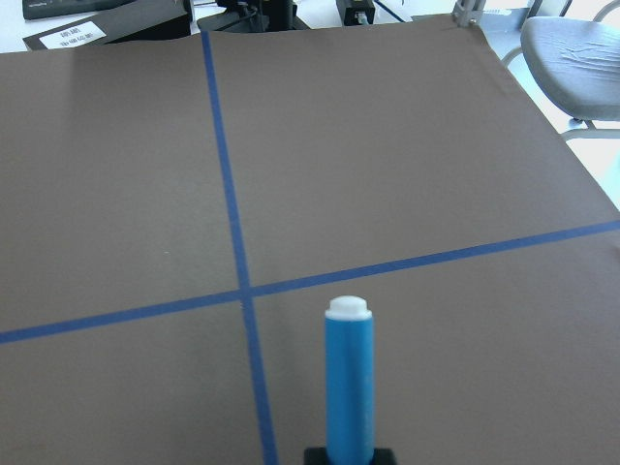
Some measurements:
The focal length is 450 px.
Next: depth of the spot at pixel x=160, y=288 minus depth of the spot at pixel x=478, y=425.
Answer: The depth of the spot at pixel x=160, y=288 minus the depth of the spot at pixel x=478, y=425 comes out to 0.052 metres.
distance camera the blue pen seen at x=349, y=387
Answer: The z-distance from the camera to the blue pen seen at x=349, y=387 is 0.145 metres.
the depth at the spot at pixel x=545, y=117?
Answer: Looking through the camera, the spot at pixel x=545, y=117 is about 0.581 metres away.
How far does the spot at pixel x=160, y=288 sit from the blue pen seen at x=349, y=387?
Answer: The actual distance between the blue pen seen at x=349, y=387 and the spot at pixel x=160, y=288 is close to 0.292 metres.
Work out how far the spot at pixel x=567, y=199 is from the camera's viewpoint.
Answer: In camera coordinates, the spot at pixel x=567, y=199 has a depth of 0.497 metres.
